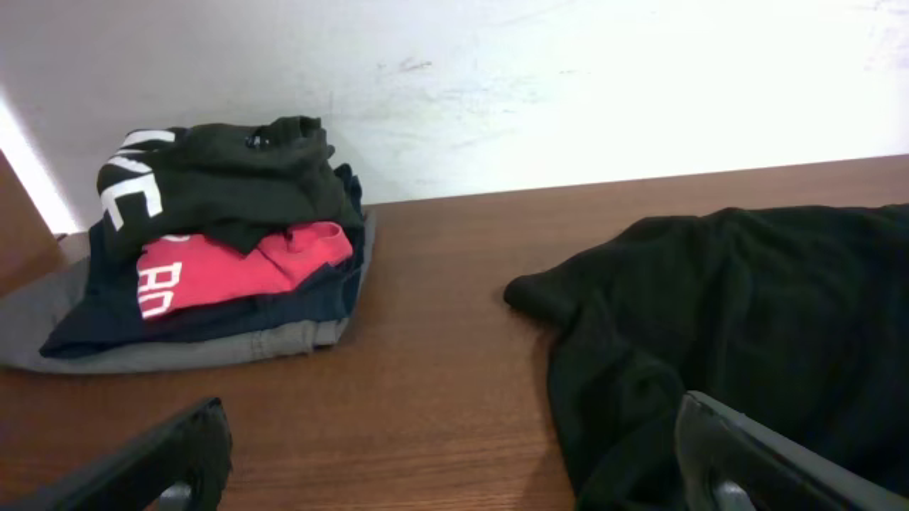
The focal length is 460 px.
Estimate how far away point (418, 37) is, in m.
0.527
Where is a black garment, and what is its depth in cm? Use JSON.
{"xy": [245, 183], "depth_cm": 38.1}
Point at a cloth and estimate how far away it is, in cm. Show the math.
Pixel: (193, 271)
Endpoints: (140, 280), (347, 240)
Apparent span = sqrt((347 - 140)**2 + (280 - 240)**2) = 211 px
Real span ~ 15.9 cm
Depth = focal length * real span / apparent span = 460 * 15.9 / 211 = 34.7 cm
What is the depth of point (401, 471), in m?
0.274
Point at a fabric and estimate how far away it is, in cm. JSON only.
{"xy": [102, 325], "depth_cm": 36.0}
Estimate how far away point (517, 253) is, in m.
0.479
